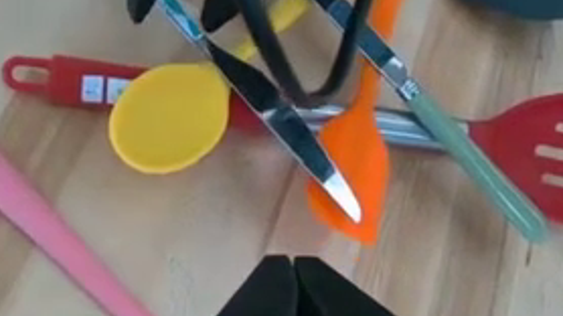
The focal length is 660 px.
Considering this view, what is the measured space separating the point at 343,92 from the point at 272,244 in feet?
0.31

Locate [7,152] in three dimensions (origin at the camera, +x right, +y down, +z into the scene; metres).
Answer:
(-0.119, -0.002, 0.276)

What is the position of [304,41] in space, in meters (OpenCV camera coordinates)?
(0.012, -0.063, 0.357)

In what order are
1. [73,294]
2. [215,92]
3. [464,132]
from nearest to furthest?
1. [73,294]
2. [215,92]
3. [464,132]

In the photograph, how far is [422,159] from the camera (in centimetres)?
36.1

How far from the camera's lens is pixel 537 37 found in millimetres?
429

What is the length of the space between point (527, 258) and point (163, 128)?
0.700 ft

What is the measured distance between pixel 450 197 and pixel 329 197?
99 millimetres

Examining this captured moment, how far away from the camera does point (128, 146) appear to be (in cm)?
26.1

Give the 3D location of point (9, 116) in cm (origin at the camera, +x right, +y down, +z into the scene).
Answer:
(-12.0, -1.8, 28.2)

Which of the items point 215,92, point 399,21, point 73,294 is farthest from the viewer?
point 399,21

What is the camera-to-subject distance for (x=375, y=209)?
0.983ft

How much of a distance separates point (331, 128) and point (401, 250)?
74 millimetres

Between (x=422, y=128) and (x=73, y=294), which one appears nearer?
(x=73, y=294)

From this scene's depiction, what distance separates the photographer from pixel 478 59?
1.321 ft

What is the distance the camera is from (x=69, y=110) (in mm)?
294

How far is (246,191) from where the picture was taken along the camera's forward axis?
1.028ft

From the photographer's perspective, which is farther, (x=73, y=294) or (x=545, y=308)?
(x=545, y=308)

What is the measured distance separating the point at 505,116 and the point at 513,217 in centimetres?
5.7

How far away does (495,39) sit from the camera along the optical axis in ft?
1.36

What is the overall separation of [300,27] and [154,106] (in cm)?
11.6

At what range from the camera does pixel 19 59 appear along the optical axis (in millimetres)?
281

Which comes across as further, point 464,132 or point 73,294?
point 464,132
